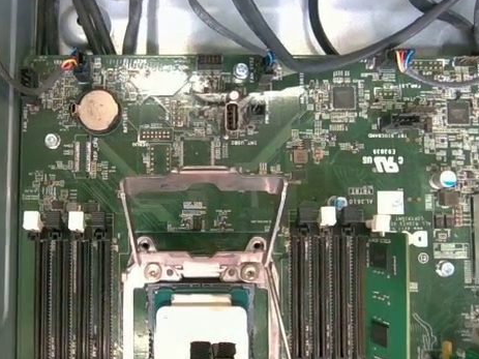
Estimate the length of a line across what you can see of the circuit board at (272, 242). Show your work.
True size ≈ 22.5 cm
Opposite edges: (19, 242), (473, 242)
Apparent size = 473 - 19 = 454 px
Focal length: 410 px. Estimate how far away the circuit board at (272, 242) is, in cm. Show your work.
Distance = focal length · true size / apparent size = 410 · 22.5 / 454 = 20.3 cm
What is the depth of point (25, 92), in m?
0.189
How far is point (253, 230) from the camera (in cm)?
20.3
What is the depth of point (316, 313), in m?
0.198
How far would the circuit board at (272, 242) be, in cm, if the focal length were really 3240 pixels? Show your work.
Distance = focal length · true size / apparent size = 3240 · 22.5 / 454 = 160.6 cm
